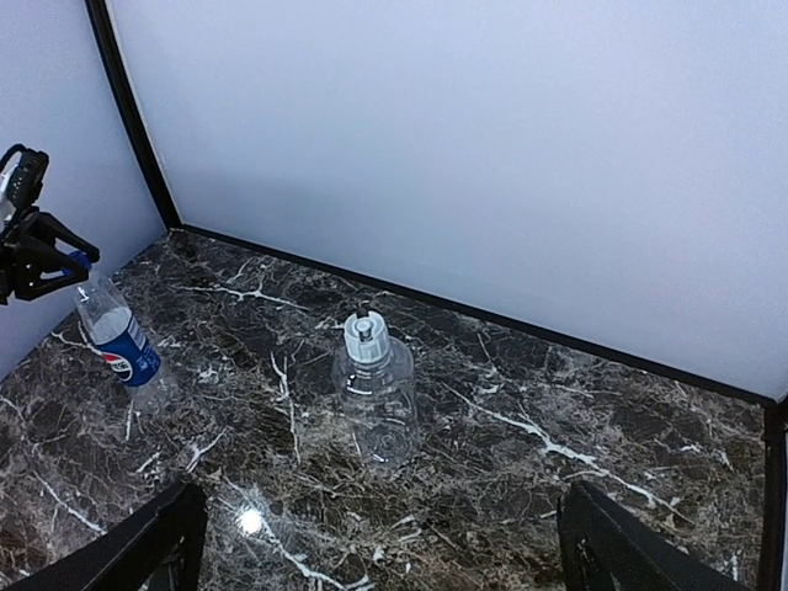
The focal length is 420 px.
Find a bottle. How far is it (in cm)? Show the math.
Location: (373, 376)
Edges: (337, 391), (414, 384)
Size in pixels = √((414 − 337)² + (391 − 384)²) = 77 px
Physical size ≈ 6.3 cm
Distance from the camera = focal length × physical size ÷ size in pixels = 420 × 6.3 ÷ 77 = 34.4 cm
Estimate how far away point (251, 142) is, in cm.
60.4
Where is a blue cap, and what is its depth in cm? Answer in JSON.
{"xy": [78, 255], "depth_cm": 35.7}
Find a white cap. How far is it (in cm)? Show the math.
Location: (367, 345)
Edges: (363, 316), (370, 362)
Size in pixels = √((370 − 363)² + (362 − 316)²) = 47 px
Physical size ≈ 3.5 cm
Distance from the camera = focal length × physical size ÷ size in pixels = 420 × 3.5 ÷ 47 = 31.3 cm
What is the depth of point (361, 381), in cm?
32.2
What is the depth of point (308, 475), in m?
0.41
